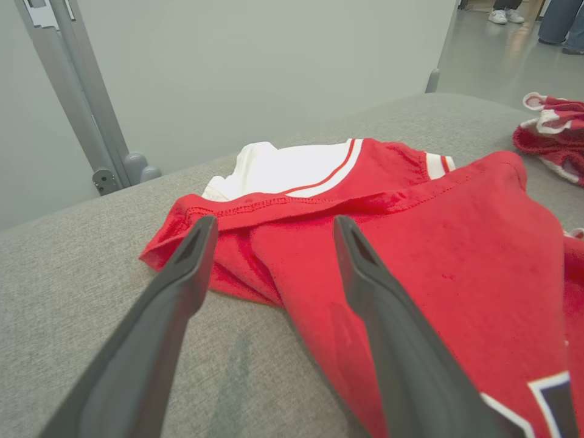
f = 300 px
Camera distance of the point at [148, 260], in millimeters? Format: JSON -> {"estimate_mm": 171}
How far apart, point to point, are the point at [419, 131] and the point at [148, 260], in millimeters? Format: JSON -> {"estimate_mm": 326}
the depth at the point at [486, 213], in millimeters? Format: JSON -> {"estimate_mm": 179}
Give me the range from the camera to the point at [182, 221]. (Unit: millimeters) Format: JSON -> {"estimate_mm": 186}
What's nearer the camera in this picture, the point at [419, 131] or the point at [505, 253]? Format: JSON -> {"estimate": "point at [505, 253]"}
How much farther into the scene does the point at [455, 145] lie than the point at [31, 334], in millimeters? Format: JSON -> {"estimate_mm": 184}
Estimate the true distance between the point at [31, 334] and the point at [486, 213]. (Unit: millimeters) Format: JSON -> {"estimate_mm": 262}
